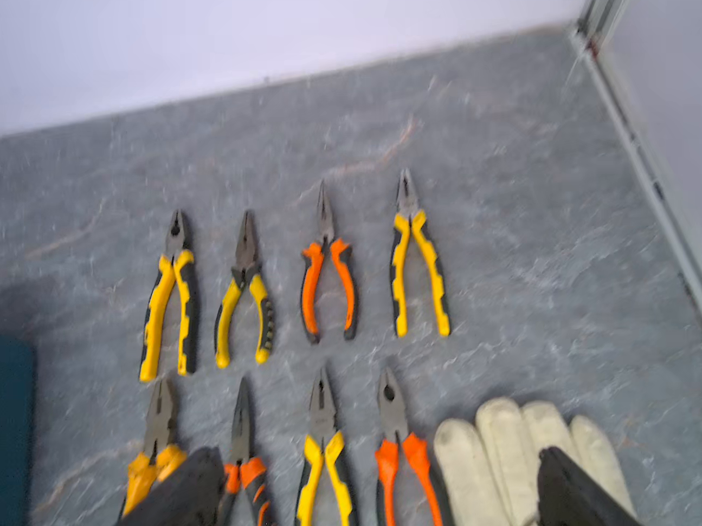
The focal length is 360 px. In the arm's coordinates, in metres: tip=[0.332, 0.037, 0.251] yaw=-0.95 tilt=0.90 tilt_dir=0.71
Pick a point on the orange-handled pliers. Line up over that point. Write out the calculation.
Orange-handled pliers: at (390, 401)
Spot straight below the gripper: (406, 453)
Error right in the picture ≈ -0.012 m
Error up in the picture ≈ 0.040 m
Picture right, in the arm's axes = (cos(yaw), sin(yaw)) = (cos(-0.95), sin(-0.95)) = (0.582, -0.813)
Picture up, in the arm's axes = (-sin(yaw), cos(yaw)) = (0.813, 0.582)
Move = error right · picture right + error up · picture up = -0.012 · (0.582, -0.813) + 0.040 · (0.813, 0.582) = (0.026, 0.033) m
New position = tip + move = (0.332, 0.037) + (0.026, 0.033) = (0.358, 0.070) m
Length of the move = √(0.026² + 0.033²) = 0.042 m
Already lined up (within 0.02 m)? 0.042 ≥ 0.02, so no
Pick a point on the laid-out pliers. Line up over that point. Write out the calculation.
Laid-out pliers: at (177, 274)
Spot straight below the gripper: (406, 453)
Error right in the picture ≈ -0.235 m
Error up in the picture ≈ 0.157 m
Picture right, in the arm's axes = (cos(yaw), sin(yaw)) = (cos(-0.95), sin(-0.95)) = (0.582, -0.813)
Picture up, in the arm's axes = (-sin(yaw), cos(yaw)) = (0.813, 0.582)
Move = error right · picture right + error up · picture up = -0.235 · (0.582, -0.813) + 0.157 · (0.813, 0.582) = (-0.009, 0.282) m
New position = tip + move = (0.332, 0.037) + (-0.009, 0.282) = (0.323, 0.319) m
Length of the move = √((-0.009)² + 0.282²) = 0.282 m
Already lined up (within 0.02 m)? 0.282 ≥ 0.02, so no
